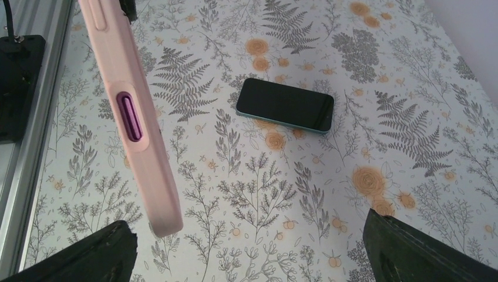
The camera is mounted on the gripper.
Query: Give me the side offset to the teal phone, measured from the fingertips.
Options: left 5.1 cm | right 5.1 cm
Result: right 5.1 cm
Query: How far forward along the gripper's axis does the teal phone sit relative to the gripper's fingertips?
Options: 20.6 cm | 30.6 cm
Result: 30.6 cm
